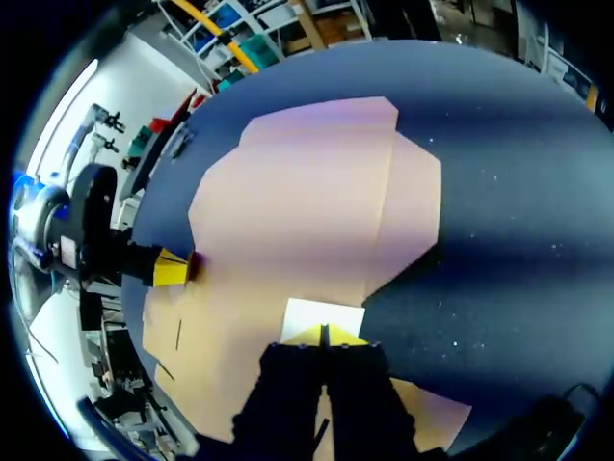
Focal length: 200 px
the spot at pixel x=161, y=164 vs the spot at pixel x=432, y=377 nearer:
the spot at pixel x=432, y=377
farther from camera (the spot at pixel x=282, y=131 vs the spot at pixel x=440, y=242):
the spot at pixel x=282, y=131
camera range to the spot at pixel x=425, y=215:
10.8 centimeters
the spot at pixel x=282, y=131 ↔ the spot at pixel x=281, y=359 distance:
20.7 centimeters
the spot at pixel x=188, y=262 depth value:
18.3 centimeters
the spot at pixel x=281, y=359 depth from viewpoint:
6.6 centimeters
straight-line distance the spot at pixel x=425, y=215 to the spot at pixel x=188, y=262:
21.5 centimeters
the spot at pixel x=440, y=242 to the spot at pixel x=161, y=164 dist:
67.2 centimeters
